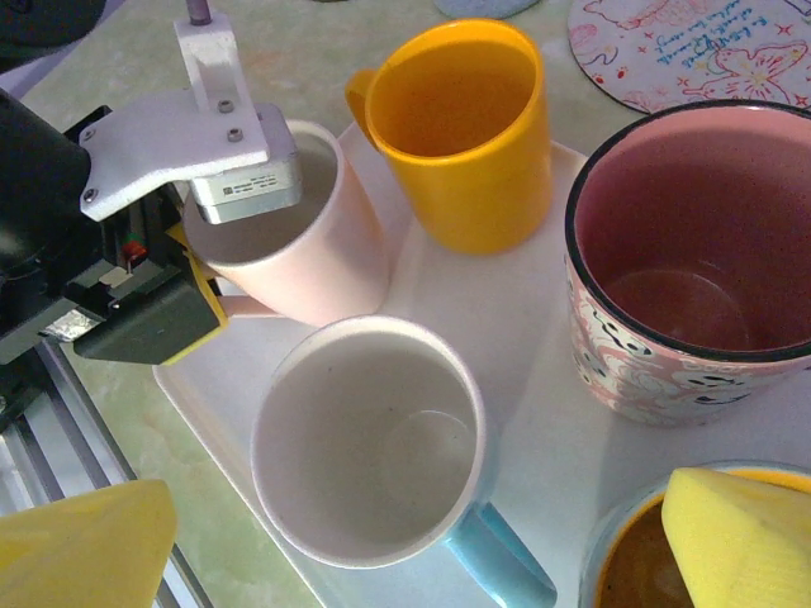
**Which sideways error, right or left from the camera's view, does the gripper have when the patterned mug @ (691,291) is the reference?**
Left.

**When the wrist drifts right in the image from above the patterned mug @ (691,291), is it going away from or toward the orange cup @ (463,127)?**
Away from.

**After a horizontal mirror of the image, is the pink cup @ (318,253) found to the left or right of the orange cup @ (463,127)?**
Right.

